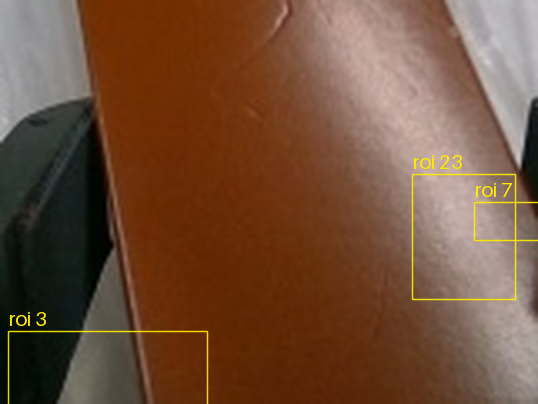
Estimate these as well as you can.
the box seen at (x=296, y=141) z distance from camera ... 8.8 cm
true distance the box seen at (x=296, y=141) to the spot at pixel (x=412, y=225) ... 1.7 cm
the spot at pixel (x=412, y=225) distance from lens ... 8.5 cm
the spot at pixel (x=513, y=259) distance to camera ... 8.4 cm
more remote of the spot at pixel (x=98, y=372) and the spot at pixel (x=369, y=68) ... the spot at pixel (x=98, y=372)
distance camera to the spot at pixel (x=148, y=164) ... 8.7 cm
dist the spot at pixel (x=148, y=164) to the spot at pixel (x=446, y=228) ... 3.6 cm
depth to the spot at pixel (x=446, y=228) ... 8.5 cm
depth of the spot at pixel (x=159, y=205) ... 8.5 cm
